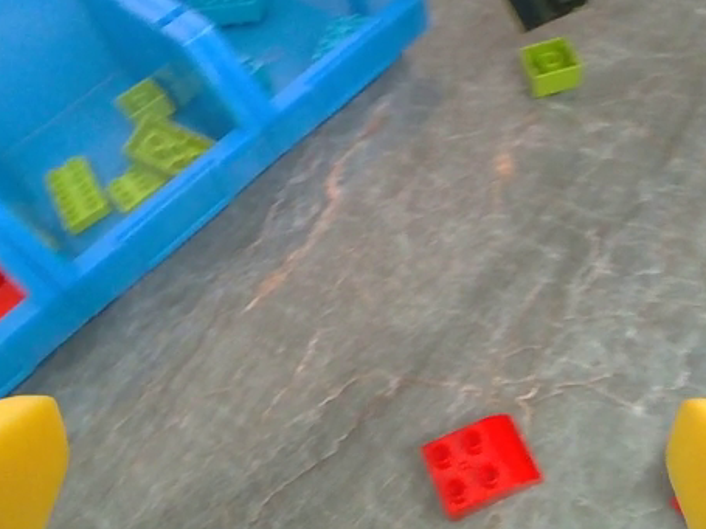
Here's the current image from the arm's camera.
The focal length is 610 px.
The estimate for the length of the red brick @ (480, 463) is 47 mm.
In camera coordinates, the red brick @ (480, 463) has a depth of 281 mm.
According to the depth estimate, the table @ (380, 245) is 377 mm from the camera.
